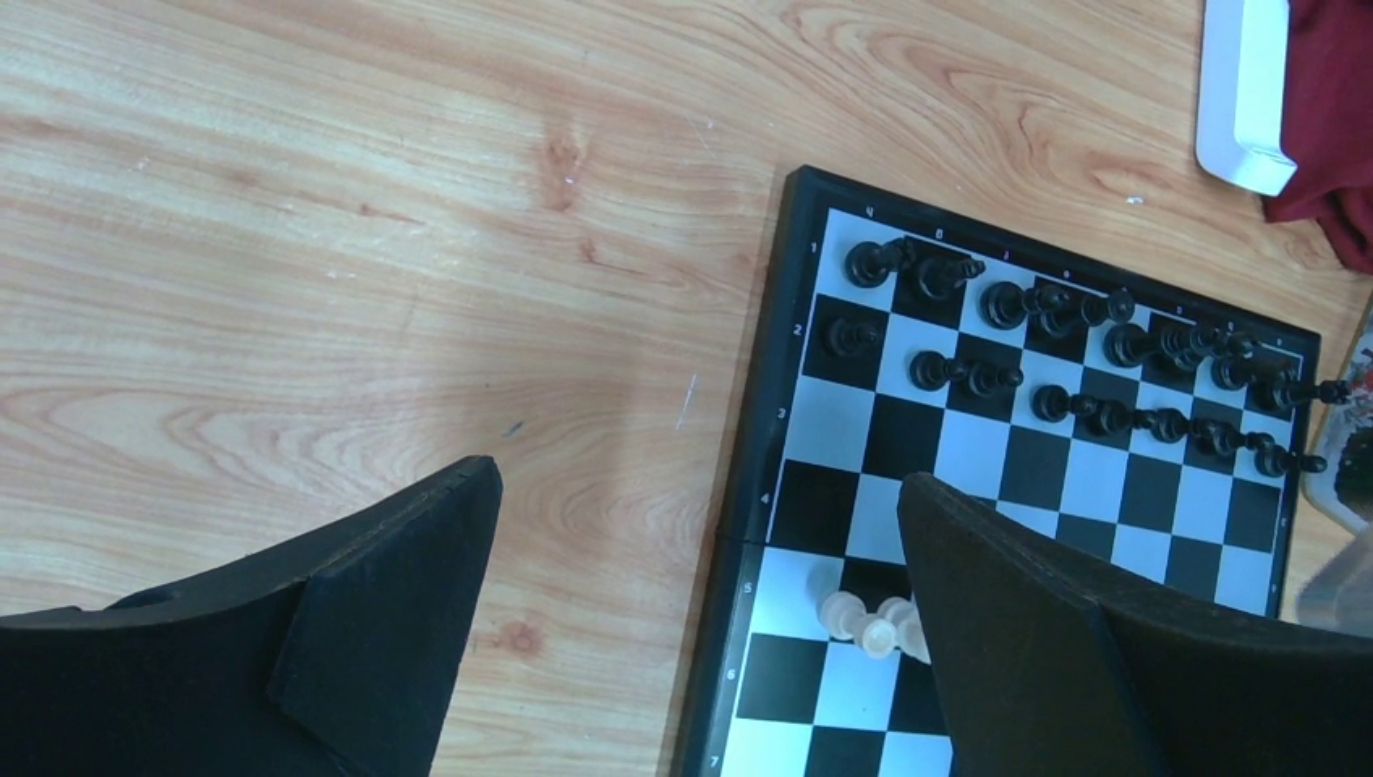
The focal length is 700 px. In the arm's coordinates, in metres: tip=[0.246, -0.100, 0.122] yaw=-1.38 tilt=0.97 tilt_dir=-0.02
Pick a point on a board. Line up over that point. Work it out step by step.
Board: at (803, 708)
Spot straight below the gripper: (612, 463)
Gap right in the image ~ 0.071 m
Gap up in the image ~ -0.090 m
Image right, in the arm's axes = (cos(yaw), sin(yaw)) = (cos(-1.38), sin(-1.38)) = (0.190, -0.982)
Image up, in the arm's axes = (-sin(yaw), cos(yaw)) = (0.982, 0.190)
Move = gap right * image right + gap up * image up = 0.071 * (0.190, -0.982) + (-0.090) * (0.982, 0.190) = (-0.075, -0.087) m
New position = tip + move = (0.246, -0.100) + (-0.075, -0.087) = (0.171, -0.187) m
Distance to move = sqrt((-0.075)**2 + (-0.087)**2) = 0.115 m
Already lined up (within 0.02 m)? 0.115 >= 0.02, so no
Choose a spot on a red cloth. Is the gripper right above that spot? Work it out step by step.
Red cloth: at (1328, 97)
Spot straight below the gripper: (612, 463)
Gap right in the image ~ 0.321 m
Gap up in the image ~ 0.172 m
Image right, in the arm's axes = (cos(yaw), sin(yaw)) = (cos(-1.38), sin(-1.38)) = (0.190, -0.982)
Image up, in the arm's axes = (-sin(yaw), cos(yaw)) = (0.982, 0.190)
Move = gap right * image right + gap up * image up = 0.321 * (0.190, -0.982) + 0.172 * (0.982, 0.190) = (0.230, -0.283) m
New position = tip + move = (0.246, -0.100) + (0.230, -0.283) = (0.476, -0.383) m
Distance to move = sqrt(0.230**2 + (-0.283)**2) = 0.365 m
Lined up (within 0.02 m)? 0.365 >= 0.02, so no
